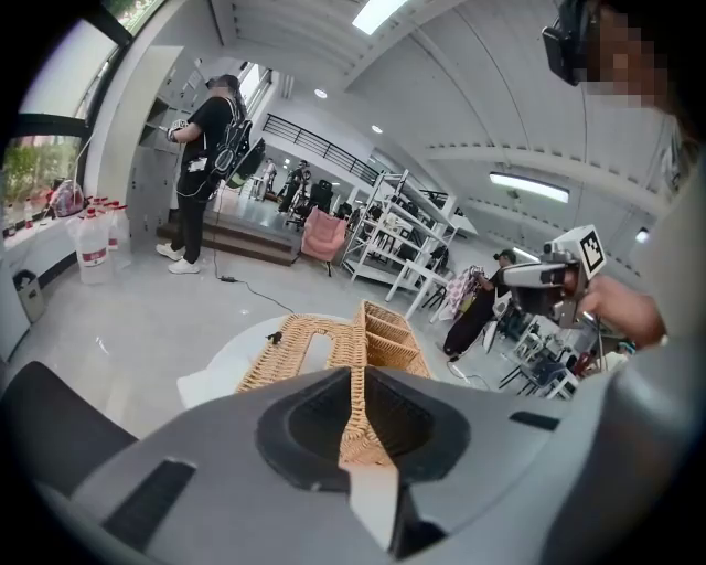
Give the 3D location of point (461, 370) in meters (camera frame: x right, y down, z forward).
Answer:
(1.381, 1.098, 1.762)

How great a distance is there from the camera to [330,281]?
92.31 inches

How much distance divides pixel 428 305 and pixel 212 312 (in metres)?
3.866

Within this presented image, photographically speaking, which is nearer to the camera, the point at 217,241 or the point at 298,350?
the point at 298,350

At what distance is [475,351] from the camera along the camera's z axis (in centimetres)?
244.5

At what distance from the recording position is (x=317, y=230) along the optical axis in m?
2.568

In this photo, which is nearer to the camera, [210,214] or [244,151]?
[244,151]

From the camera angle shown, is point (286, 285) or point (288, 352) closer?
point (288, 352)

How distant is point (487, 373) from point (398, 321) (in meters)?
2.690

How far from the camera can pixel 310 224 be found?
2327 millimetres

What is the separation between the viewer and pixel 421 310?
10.404 ft

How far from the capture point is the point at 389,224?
9.156 ft

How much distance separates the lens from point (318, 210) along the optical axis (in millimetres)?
2586

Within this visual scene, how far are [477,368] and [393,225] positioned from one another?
2670 mm

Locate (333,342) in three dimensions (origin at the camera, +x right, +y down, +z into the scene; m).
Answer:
(-0.029, 0.085, 0.232)

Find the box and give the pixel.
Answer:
(332,348)

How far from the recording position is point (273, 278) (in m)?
1.709

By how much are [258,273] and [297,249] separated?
105.0 centimetres
